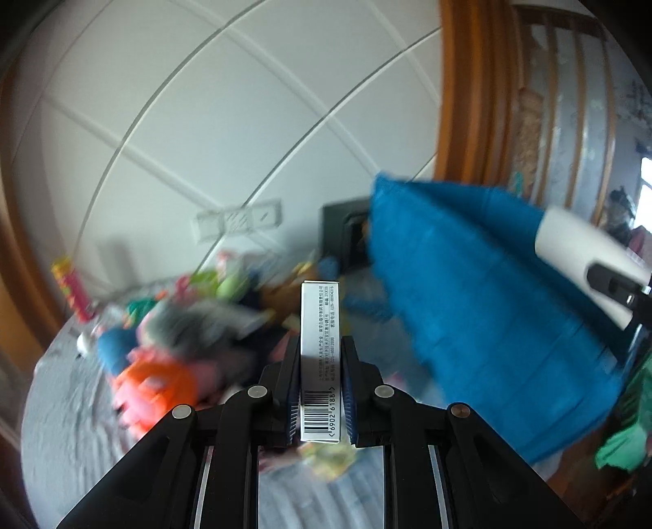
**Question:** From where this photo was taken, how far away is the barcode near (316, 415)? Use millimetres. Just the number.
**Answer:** 94

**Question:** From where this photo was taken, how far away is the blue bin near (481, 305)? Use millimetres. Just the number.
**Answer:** 242

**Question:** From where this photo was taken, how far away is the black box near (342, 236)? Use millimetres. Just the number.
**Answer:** 658

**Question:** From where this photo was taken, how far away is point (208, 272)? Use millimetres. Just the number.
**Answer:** 511

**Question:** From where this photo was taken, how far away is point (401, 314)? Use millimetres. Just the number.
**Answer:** 499

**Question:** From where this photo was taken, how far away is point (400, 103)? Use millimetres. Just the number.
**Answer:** 695

